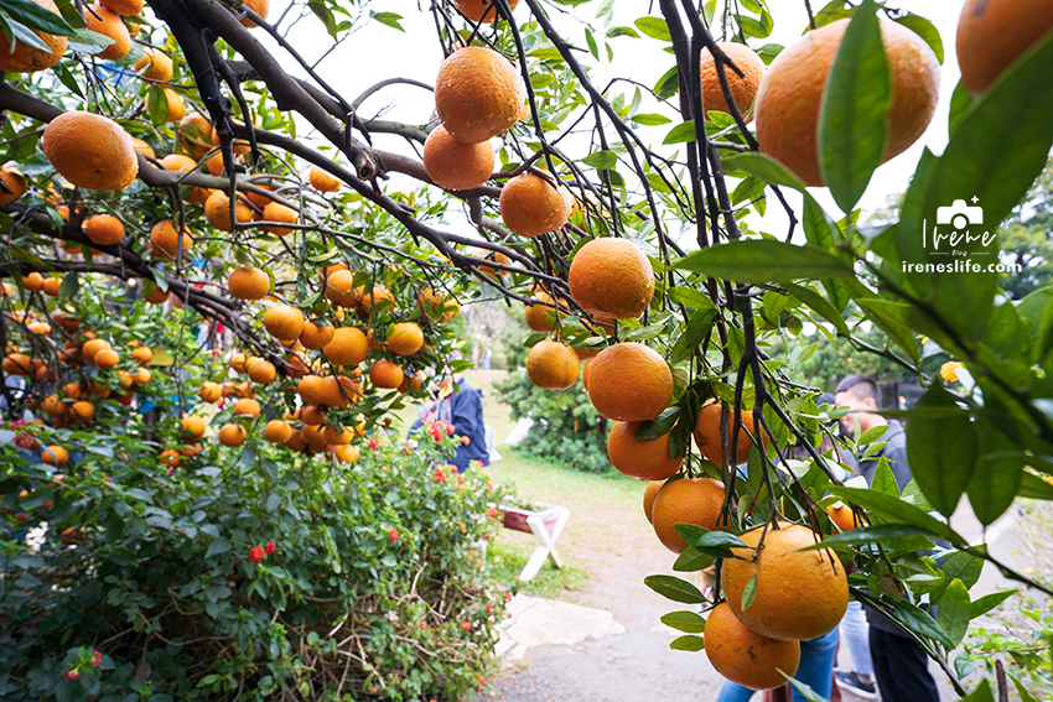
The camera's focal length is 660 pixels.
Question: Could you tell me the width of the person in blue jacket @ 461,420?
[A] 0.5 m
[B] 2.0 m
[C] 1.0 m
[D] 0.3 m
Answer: A

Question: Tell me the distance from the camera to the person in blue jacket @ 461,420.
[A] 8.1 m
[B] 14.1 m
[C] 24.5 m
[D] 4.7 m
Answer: D

